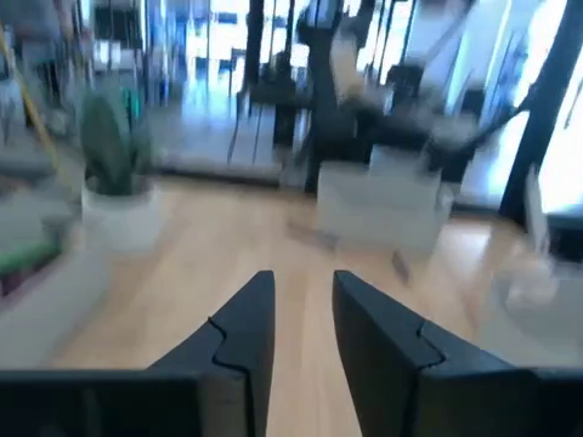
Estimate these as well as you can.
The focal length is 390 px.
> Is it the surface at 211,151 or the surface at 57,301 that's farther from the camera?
The surface at 211,151.
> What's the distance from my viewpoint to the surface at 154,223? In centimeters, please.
50.8 centimeters.
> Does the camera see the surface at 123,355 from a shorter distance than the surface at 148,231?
Yes.
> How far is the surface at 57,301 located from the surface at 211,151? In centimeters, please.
310.7 centimeters.
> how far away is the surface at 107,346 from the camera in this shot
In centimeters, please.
34.9 centimeters.
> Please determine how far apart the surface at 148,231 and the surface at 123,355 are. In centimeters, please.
19.0 centimeters.
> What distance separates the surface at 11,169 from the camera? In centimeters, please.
309.9 centimeters.
